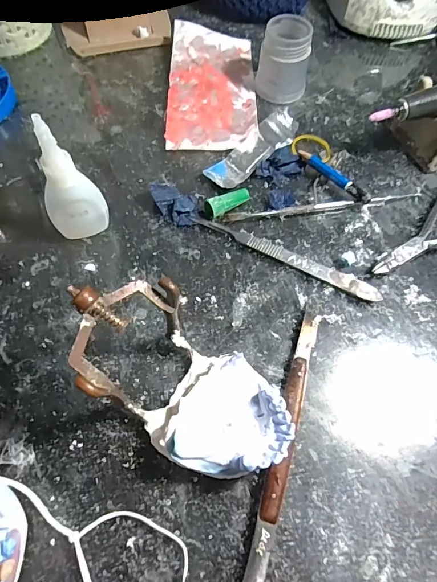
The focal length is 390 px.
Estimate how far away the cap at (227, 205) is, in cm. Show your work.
Opposite edges: (204, 210), (250, 195)
Actual span ≈ 3.4 cm
Span in pixels = √((250 − 204)² + (210 − 195)²) = 48 px
Depth = focal length × actual span ÷ span in pixels = 390 × 3.4 ÷ 48 = 27.6 cm
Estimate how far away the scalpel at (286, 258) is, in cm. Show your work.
Opposite edges: (196, 216), (379, 300)
Actual span ≈ 13.7 cm
Span in pixels = √((379 − 196)² + (300 − 216)²) = 201 px
Depth = focal length × actual span ÷ span in pixels = 390 × 13.7 ÷ 201 = 26.6 cm
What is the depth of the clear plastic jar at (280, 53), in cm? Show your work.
Opposite edges: (290, 14), (275, 103)
Actual span ≈ 7.6 cm
Span in pixels = √((290 − 275)² + (103 − 14)²) = 90 px
Depth = focal length × actual span ÷ span in pixels = 390 × 7.6 ÷ 90 = 32.9 cm
